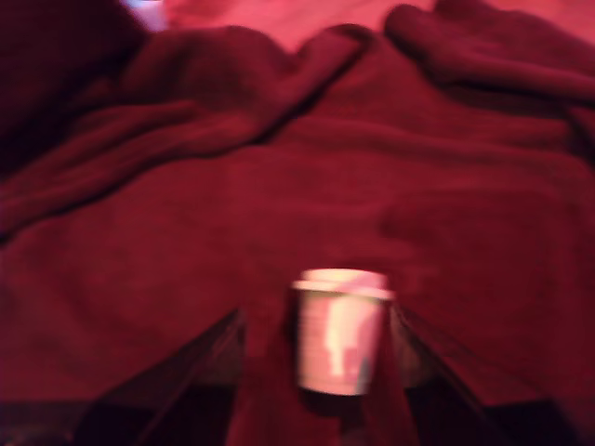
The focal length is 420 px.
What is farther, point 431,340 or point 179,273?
point 179,273

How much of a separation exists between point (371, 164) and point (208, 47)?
11.3 centimetres

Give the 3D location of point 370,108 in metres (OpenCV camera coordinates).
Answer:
(0.043, -0.073, 0.258)

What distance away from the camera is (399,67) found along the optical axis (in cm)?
27.0

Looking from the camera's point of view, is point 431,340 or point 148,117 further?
point 148,117

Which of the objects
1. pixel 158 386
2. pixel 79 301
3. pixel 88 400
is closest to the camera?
pixel 158 386

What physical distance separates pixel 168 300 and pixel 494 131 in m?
0.200

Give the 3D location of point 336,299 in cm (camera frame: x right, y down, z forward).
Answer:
(1.3, 2.7, 15.5)

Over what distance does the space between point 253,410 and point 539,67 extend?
23.7cm

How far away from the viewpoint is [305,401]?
16.1 cm

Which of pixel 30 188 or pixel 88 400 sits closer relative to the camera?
pixel 88 400

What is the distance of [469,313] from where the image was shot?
181 mm

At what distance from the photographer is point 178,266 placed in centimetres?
19.8

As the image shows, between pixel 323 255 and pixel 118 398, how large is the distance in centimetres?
13.2

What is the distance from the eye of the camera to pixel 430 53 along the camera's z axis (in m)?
0.265

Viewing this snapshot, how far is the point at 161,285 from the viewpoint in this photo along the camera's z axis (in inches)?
7.54

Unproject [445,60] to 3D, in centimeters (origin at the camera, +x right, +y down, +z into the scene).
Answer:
(9.0, -10.2, 26.0)

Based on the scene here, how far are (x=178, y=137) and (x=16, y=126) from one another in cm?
7.9

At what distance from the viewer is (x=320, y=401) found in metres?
0.161

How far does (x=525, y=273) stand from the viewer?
0.192 m

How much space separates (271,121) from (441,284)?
0.130 metres

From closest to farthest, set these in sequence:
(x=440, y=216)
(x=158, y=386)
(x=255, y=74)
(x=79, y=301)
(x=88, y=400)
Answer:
(x=158, y=386)
(x=88, y=400)
(x=79, y=301)
(x=440, y=216)
(x=255, y=74)

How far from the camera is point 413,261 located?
19.8 centimetres
